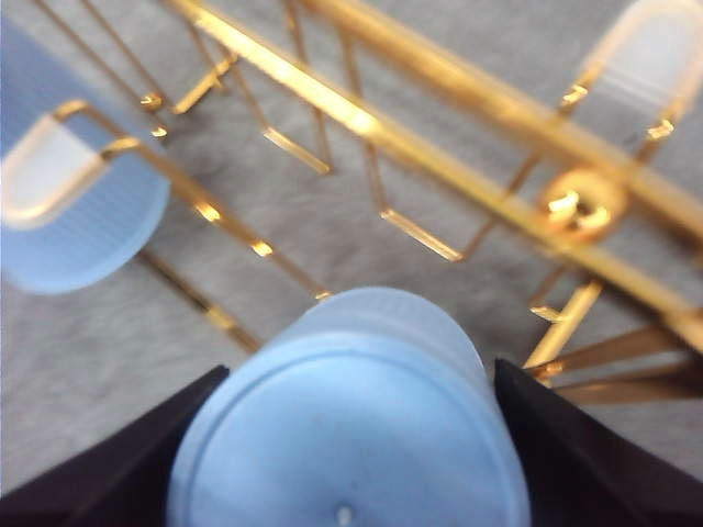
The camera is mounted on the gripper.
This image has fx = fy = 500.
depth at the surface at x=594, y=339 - 217 mm.
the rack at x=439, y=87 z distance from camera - 252 mm.
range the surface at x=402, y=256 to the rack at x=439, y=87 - 89 mm.
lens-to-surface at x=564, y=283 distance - 224 mm.
